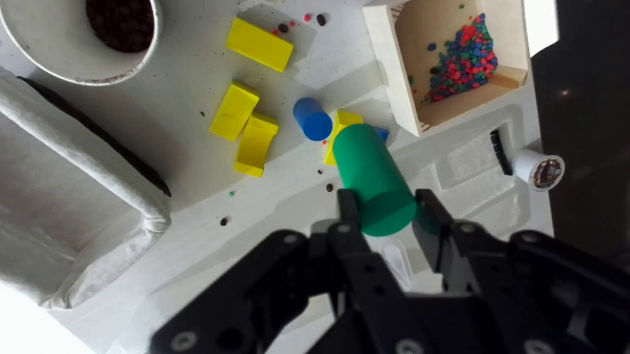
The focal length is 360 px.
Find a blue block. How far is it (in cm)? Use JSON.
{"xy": [313, 119], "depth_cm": 33.9}
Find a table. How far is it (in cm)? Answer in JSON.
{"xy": [290, 191], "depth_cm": 42.9}
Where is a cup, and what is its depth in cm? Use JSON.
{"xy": [59, 34], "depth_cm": 26.3}
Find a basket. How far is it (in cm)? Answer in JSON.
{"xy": [84, 148], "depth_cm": 28.6}
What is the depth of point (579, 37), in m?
1.213
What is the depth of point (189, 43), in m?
0.344
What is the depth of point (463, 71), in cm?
40.5
